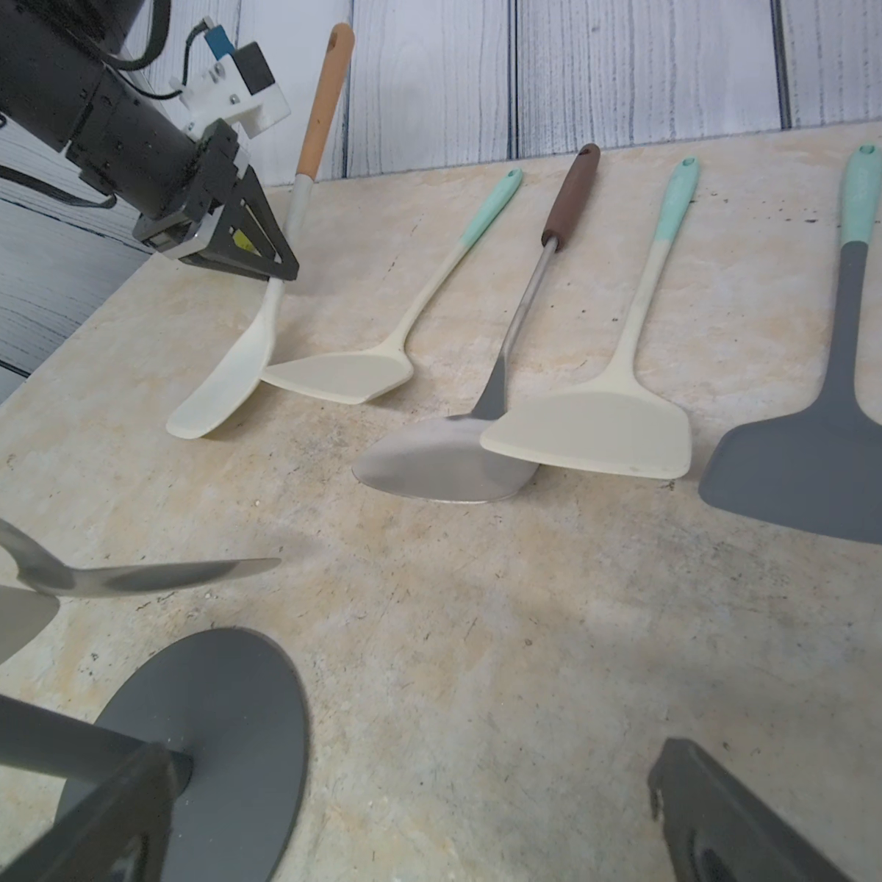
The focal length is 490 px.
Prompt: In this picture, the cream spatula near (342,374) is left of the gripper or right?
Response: left

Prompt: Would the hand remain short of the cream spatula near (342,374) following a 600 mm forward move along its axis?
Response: No

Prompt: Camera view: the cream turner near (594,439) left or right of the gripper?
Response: right

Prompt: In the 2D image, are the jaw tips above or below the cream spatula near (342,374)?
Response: Below

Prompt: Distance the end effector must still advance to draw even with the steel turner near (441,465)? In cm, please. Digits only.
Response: 17.6

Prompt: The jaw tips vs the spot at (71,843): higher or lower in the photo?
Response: Higher

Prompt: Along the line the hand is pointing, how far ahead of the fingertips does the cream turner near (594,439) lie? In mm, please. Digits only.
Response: 151

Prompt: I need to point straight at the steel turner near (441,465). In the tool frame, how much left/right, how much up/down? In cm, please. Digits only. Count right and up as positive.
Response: 0.9, -2.9

